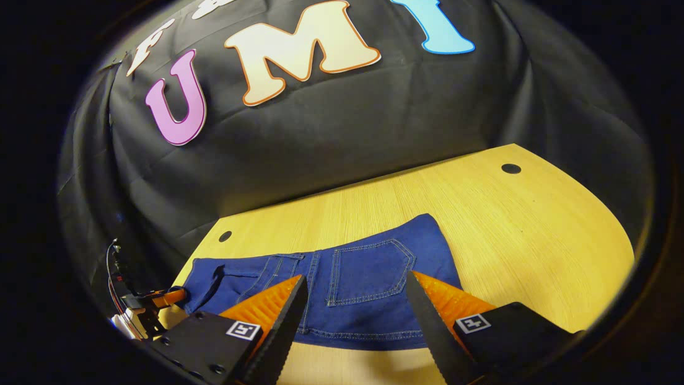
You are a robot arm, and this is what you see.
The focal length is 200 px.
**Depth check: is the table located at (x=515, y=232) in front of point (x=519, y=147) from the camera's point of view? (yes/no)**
yes

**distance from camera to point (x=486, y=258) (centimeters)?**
23.0

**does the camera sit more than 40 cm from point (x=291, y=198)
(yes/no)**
yes

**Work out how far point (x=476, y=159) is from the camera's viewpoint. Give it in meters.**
0.490

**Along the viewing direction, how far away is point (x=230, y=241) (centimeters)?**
48.3

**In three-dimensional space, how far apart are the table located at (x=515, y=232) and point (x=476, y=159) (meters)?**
0.332

